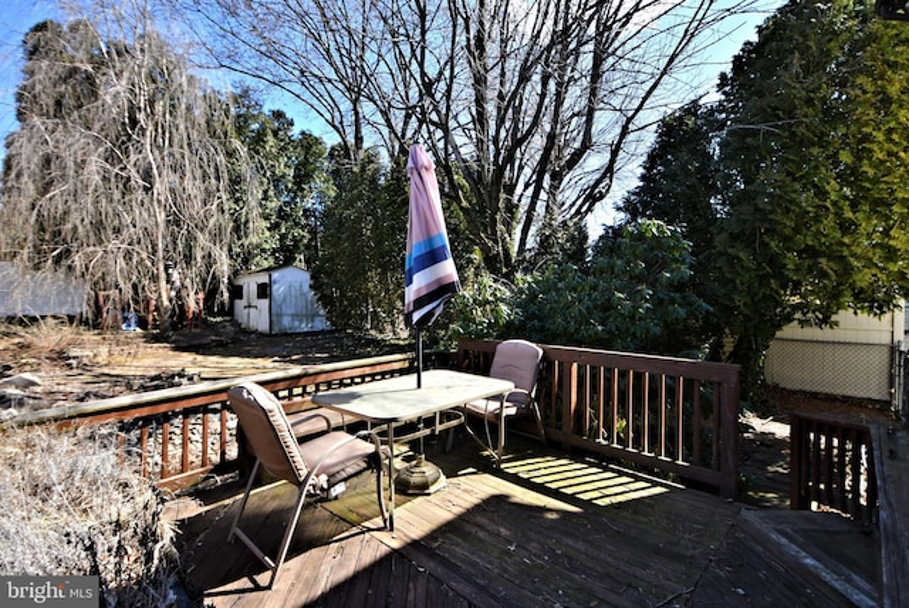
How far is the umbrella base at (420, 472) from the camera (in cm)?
312.7
